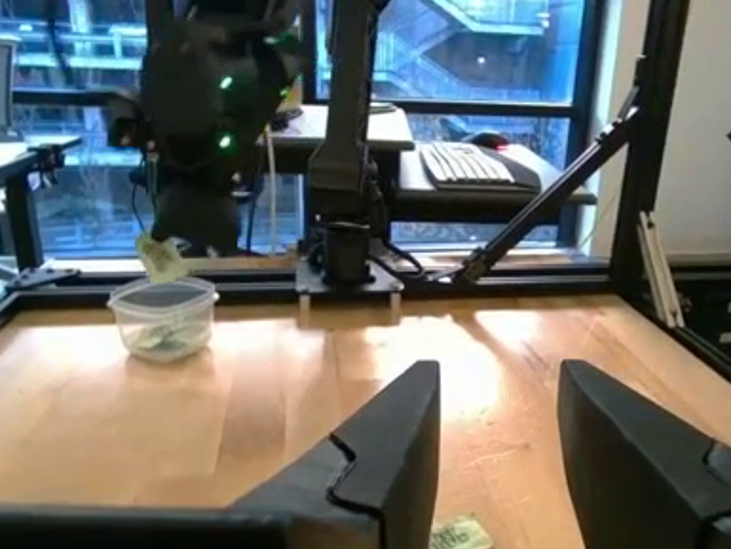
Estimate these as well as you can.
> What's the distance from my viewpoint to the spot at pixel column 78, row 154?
About 310.1 cm
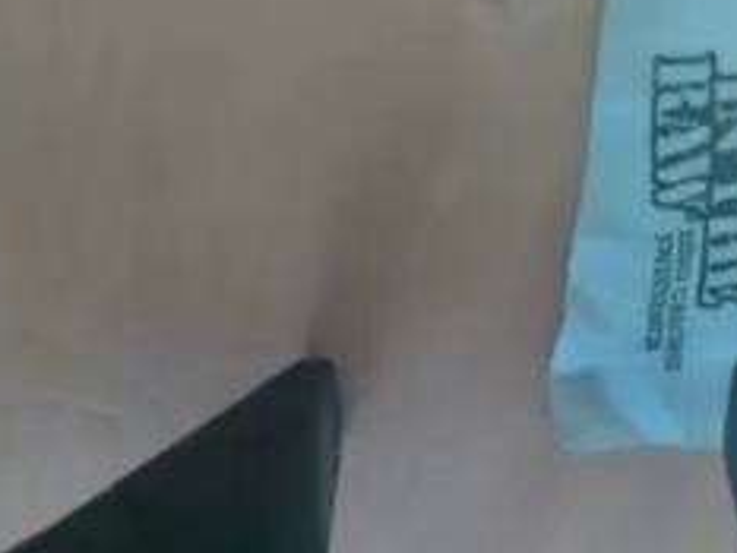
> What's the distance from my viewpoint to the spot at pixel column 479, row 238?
About 9.6 cm
